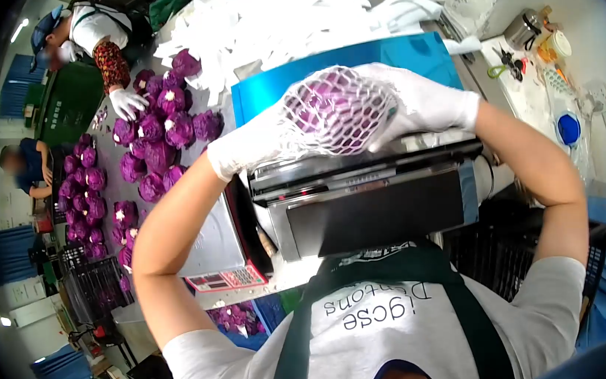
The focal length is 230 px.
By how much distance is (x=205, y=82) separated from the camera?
0.661 m

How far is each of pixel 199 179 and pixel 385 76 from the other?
0.773 feet

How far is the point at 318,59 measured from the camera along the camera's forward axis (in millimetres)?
440

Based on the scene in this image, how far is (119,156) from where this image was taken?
2.788 ft

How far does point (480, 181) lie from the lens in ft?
1.588

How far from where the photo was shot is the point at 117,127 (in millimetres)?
596

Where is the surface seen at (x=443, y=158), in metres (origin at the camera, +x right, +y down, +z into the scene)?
(0.285, -0.065, 0.400)

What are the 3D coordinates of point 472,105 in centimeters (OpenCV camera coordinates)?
(17.8, -9.1, 17.9)

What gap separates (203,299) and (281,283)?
1.125ft

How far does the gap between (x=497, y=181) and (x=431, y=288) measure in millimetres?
437

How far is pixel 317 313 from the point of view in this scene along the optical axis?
246mm

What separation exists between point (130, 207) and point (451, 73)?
113.6cm

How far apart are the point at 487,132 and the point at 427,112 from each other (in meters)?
0.070

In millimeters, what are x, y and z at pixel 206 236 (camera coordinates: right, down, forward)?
(-267, 128, 576)

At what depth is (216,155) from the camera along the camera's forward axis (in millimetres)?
238

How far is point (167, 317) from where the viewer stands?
0.187 meters

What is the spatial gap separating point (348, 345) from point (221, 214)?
0.464 m

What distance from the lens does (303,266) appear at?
0.673 metres
